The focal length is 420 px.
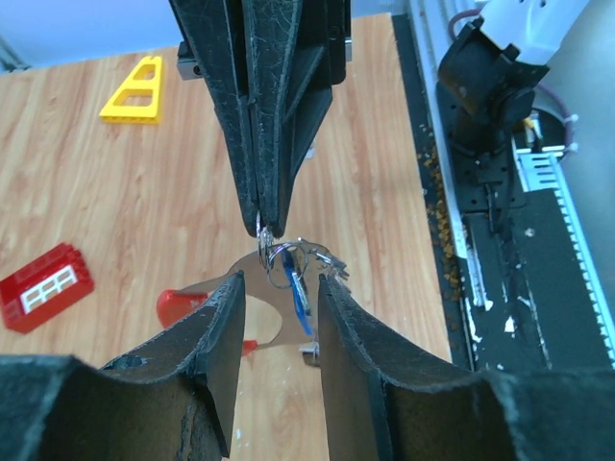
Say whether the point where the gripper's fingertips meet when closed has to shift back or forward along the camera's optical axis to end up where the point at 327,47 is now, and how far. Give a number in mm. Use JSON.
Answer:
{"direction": "forward", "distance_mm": 19}

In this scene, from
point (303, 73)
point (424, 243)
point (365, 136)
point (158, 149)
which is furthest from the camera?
point (158, 149)

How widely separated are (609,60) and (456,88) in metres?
0.28

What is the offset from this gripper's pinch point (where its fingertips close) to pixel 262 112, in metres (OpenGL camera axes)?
(-0.005, 0.057, 0.013)

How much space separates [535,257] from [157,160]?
483 mm

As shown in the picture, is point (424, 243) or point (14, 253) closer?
point (424, 243)

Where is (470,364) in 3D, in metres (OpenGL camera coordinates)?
(0.162, -0.134, -0.419)

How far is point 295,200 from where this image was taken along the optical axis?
51.5 centimetres

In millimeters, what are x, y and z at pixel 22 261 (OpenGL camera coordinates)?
(-376, -41, -524)

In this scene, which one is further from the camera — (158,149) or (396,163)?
(158,149)

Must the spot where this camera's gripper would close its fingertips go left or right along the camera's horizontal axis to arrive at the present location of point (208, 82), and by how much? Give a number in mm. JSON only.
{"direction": "left", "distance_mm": 23}

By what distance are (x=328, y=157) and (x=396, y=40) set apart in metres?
0.23

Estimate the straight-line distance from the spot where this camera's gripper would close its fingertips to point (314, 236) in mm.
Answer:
341

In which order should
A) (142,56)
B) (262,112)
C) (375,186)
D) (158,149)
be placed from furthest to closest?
(142,56) > (158,149) > (375,186) > (262,112)

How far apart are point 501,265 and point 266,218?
0.38 m

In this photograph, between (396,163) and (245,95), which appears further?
(396,163)

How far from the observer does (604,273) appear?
42.9 centimetres

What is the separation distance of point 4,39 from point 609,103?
0.96 metres

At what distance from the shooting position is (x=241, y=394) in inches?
16.50

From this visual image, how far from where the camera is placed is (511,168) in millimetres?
483

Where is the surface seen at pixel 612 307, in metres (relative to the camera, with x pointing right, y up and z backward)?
(0.295, -0.075, -0.413)

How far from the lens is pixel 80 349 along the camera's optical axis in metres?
0.46

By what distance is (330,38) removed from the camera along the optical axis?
0.558ft

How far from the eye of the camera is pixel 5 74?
0.71m

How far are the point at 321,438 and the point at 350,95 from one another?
43.0 cm

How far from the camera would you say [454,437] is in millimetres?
41

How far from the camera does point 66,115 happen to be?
25.12 inches
